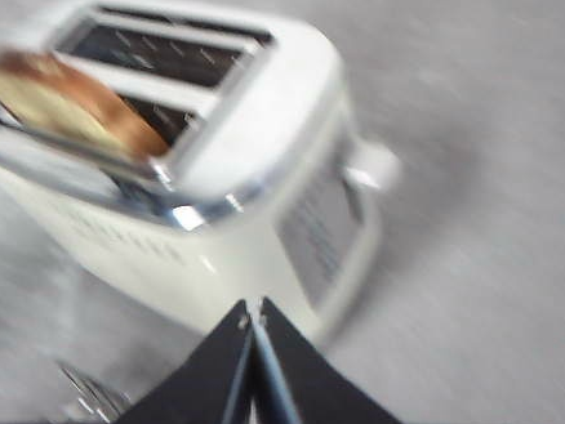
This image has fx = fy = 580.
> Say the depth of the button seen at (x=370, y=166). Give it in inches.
12.8 in.
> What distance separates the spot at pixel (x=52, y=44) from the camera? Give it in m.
0.389 m.
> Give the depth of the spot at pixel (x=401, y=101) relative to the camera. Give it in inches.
21.0 in.
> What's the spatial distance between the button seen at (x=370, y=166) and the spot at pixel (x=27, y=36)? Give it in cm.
26.1 cm.
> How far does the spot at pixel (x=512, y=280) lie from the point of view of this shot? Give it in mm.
410 mm.
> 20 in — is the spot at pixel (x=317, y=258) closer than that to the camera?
Yes.
